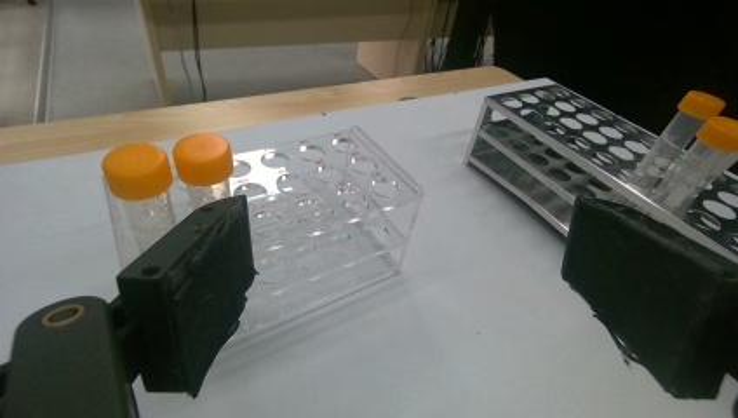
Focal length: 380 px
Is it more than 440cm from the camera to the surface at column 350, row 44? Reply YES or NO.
NO
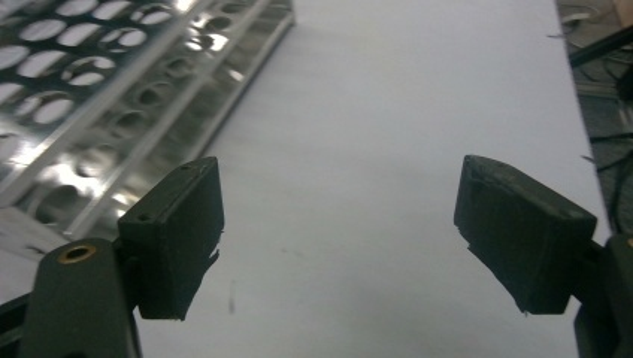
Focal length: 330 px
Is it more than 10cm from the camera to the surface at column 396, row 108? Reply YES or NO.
YES
